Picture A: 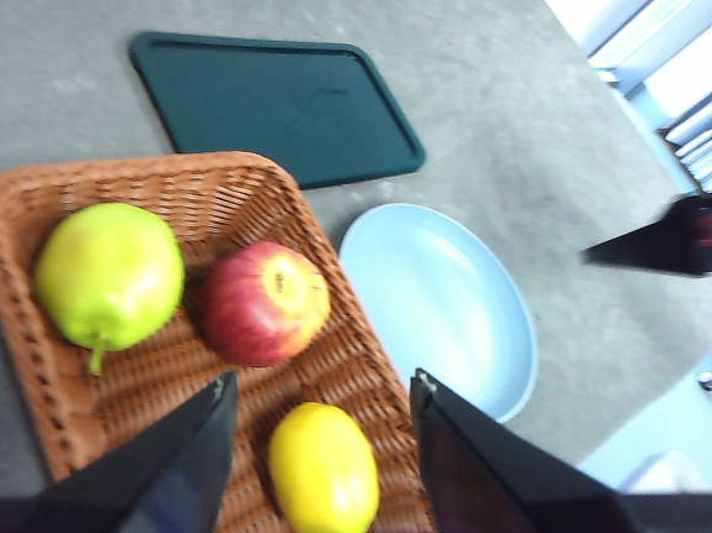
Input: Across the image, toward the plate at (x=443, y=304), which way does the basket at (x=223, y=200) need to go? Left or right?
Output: Right.
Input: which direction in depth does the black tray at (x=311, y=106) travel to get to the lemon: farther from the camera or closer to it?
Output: Closer.
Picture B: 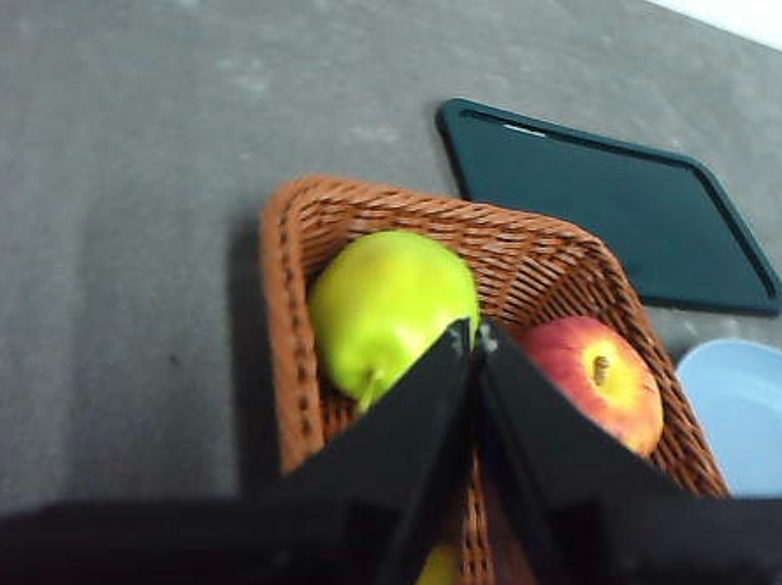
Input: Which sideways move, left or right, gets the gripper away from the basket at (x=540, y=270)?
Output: Left.
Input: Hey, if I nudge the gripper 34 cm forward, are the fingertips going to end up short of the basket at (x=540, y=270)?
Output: No.
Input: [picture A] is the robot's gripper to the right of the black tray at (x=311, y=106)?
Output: Yes.
